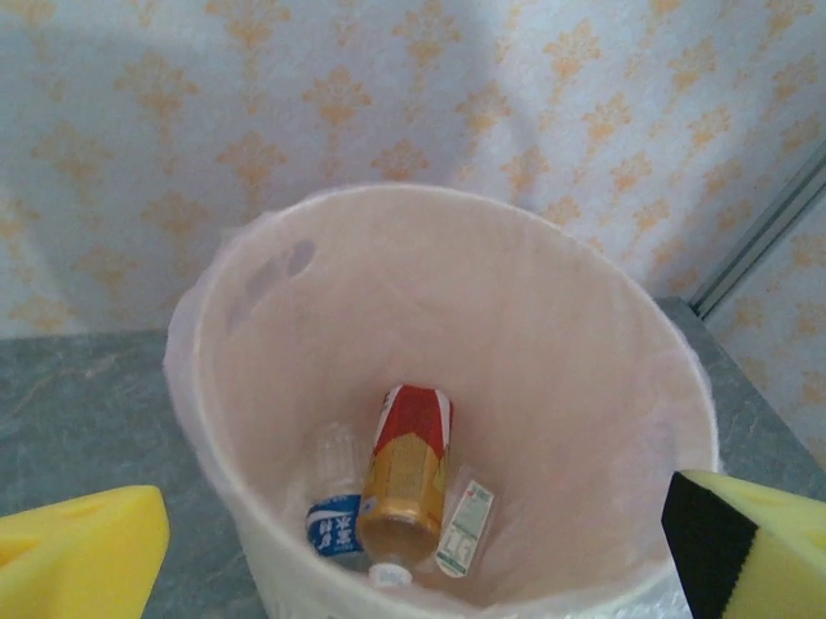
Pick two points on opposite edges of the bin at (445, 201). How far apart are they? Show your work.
Real span ≈ 25.6 cm
Opposite edges: (173, 401), (711, 401)
Apparent span = 711 - 173 = 538 px
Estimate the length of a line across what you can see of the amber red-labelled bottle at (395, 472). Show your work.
Real span ≈ 6.2 cm
Opposite edges: (368, 469), (445, 479)
Apparent span = √((445 - 368)² + (479 - 469)²) = 78 px
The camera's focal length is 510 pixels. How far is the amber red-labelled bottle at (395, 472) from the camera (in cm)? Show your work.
Depth = focal length × real span / apparent span = 510 × 6.2 / 78 = 40.5 cm
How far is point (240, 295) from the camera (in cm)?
27.0
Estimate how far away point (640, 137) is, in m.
0.560
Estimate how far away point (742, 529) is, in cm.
7.1
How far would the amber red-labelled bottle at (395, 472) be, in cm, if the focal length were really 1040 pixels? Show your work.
Depth = focal length × real span / apparent span = 1040 × 6.2 / 78 = 82.7 cm
